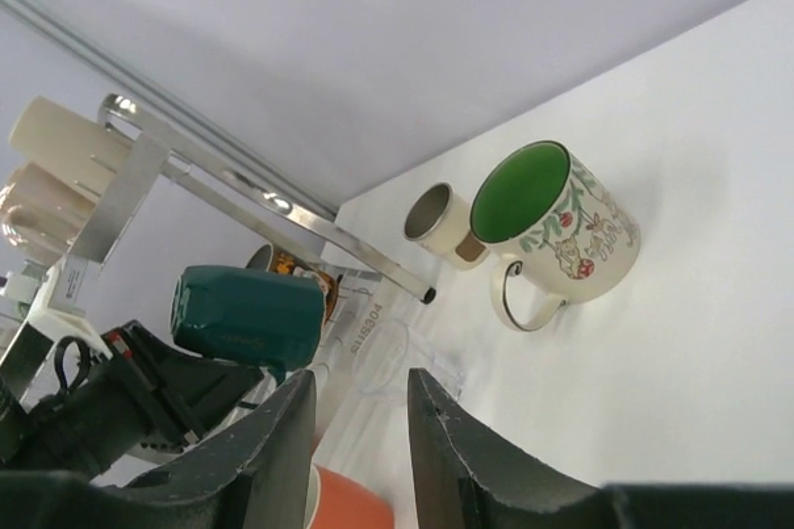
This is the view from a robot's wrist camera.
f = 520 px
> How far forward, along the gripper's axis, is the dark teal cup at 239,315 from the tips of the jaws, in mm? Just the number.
178
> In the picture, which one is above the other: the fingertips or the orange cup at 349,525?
the fingertips
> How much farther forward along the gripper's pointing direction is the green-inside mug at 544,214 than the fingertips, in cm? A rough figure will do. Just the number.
22
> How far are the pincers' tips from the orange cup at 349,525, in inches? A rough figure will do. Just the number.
15
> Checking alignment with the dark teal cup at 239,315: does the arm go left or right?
left
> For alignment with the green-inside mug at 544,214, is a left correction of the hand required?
no
